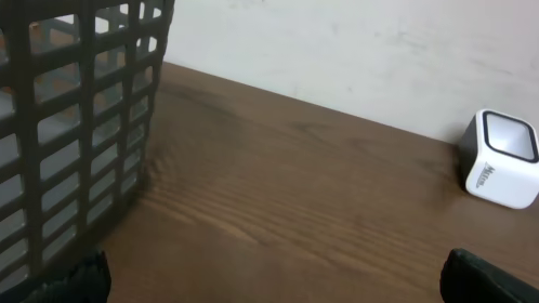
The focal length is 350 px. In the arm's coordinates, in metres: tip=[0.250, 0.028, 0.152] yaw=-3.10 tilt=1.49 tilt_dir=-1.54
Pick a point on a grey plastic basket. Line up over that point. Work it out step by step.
Grey plastic basket: pixel (34, 43)
Spot straight below the gripper: below the image
Offset right in the image ≈ -0.106 m
Offset up in the image ≈ 0.080 m
Image right, in the arm's axes = (cos(yaw), sin(yaw)) = (cos(-3.10), sin(-3.10)) = (-0.999, -0.042)
Image up, in the arm's axes = (-sin(yaw), cos(yaw)) = (0.042, -0.999)
Move = offset right * image right + offset up * image up = -0.106 * (-0.999, -0.042) + 0.080 * (0.042, -0.999) = (0.109, -0.075) m
Goal = tip + move = (0.250, 0.028) + (0.109, -0.075) = (0.359, -0.047) m
Distance to move = sqrt(0.109^2 + (-0.075)^2) = 0.132 m
Lined up before moving (within 0.02 m)? 0.132 >= 0.02, so no
